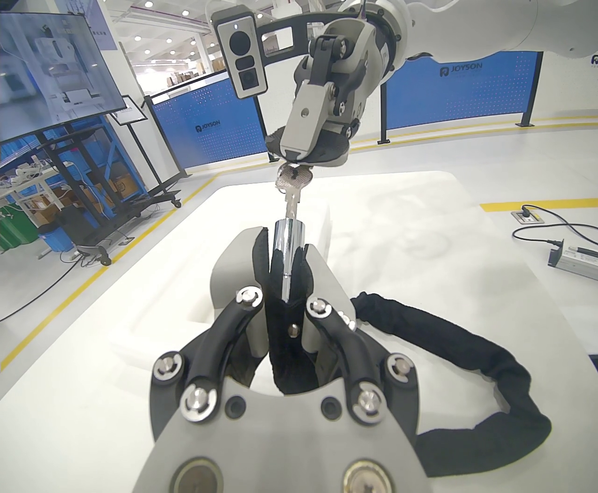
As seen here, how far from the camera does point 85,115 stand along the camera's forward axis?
1.878 metres

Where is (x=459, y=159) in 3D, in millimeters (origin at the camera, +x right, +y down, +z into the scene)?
(1477, -776, 1834)

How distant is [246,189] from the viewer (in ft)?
2.011

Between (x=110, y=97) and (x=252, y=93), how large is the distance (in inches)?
113.81

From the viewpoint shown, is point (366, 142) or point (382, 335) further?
point (366, 142)

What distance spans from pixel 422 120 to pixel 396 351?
3.018 meters

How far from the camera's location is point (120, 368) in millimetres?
241

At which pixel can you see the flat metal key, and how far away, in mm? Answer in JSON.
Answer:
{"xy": [292, 184], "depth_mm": 148}

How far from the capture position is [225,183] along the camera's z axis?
2828mm

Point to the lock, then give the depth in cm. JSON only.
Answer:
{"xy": [288, 243], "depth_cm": 11.5}

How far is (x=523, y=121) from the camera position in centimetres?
205.7

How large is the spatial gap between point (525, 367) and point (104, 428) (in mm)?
378

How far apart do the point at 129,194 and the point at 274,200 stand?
10.006ft

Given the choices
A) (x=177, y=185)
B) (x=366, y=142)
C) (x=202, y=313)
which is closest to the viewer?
(x=202, y=313)

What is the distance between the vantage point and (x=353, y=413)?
0.190 feet

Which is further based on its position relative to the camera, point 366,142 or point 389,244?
point 366,142

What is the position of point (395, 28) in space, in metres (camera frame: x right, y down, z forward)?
(0.099, -0.200, 0.186)

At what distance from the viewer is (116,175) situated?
264.0 centimetres

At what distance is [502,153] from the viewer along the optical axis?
173.0 centimetres
